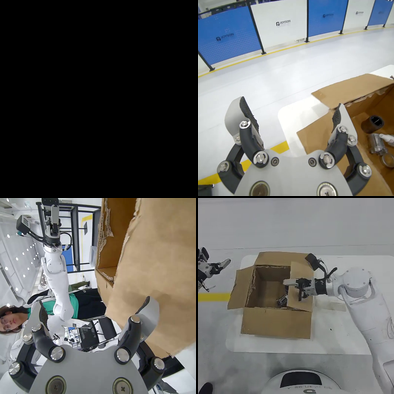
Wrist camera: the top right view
Prompt: how far apart the surface at column 280, row 15 and the surface at column 323, row 90
I need it in m.
Response: around 2.66 metres

Prompt: Find the depth of the surface at column 313, row 32. I need it in m.
Response: around 2.71 metres

Prompt: How much distance separates the camera from the surface at column 323, row 90 in m?
Response: around 0.34 metres

